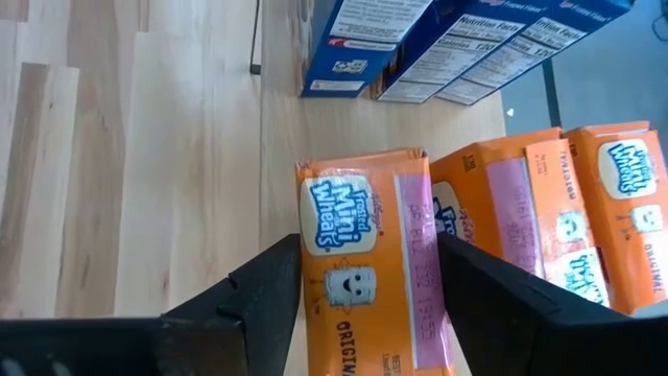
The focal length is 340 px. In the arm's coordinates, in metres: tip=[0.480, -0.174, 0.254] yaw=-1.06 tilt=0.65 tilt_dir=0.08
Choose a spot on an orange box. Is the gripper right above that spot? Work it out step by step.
Orange box: at (377, 325)
Where the gripper would land: (372, 245)
Gap right in the image ≈ -0.003 m
Gap up in the image ≈ -0.022 m
Image right, in the arm's axes = (cos(yaw), sin(yaw)) = (cos(-1.06), sin(-1.06)) = (0.489, -0.872)
Image up, in the arm's axes = (-sin(yaw), cos(yaw)) = (0.872, 0.489)
Move = gap right × image right + gap up × image up = -0.003 × (0.489, -0.872) + (-0.022) × (0.872, 0.489) = (-0.021, -0.008) m
Target = tip + move = (0.480, -0.174) + (-0.021, -0.008) = (0.459, -0.182) m
Length of the move = √((-0.021)² + (-0.008)²) = 0.022 m
Lined up (within 0.02 m)? 0.022 ≥ 0.02, so no
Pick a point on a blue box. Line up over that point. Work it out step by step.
Blue box: at (464, 27)
Where the gripper would land: (372, 245)
Gap right in the image ≈ 0.056 m
Gap up in the image ≈ 0.104 m
Image right, in the arm's axes = (cos(yaw), sin(yaw)) = (cos(-1.06), sin(-1.06)) = (0.489, -0.872)
Image up, in the arm's axes = (-sin(yaw), cos(yaw)) = (0.872, 0.489)
Move = gap right × image right + gap up × image up = 0.056 × (0.489, -0.872) + 0.104 × (0.872, 0.489) = (0.118, 0.002) m
Target = tip + move = (0.480, -0.174) + (0.118, 0.002) = (0.598, -0.172) m
Length of the move = √(0.118² + 0.002²) = 0.118 m
Lined up before moving (within 0.02 m)? 0.118 ≥ 0.02, so no
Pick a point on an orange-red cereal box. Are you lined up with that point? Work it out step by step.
Orange-red cereal box: at (571, 262)
Where the gripper would land: (372, 245)
Gap right in the image ≈ 0.070 m
Gap up in the image ≈ -0.005 m
Image right, in the arm's axes = (cos(yaw), sin(yaw)) = (cos(-1.06), sin(-1.06)) = (0.489, -0.872)
Image up, in the arm's axes = (-sin(yaw), cos(yaw)) = (0.872, 0.489)
Move = gap right × image right + gap up × image up = 0.070 × (0.489, -0.872) + (-0.005) × (0.872, 0.489) = (0.030, -0.063) m
Target = tip + move = (0.480, -0.174) + (0.030, -0.063) = (0.510, -0.237) m
Length of the move = √(0.030² + (-0.063)²) = 0.070 m
Lined up (within 0.02 m)? 0.070 ≥ 0.02, so no
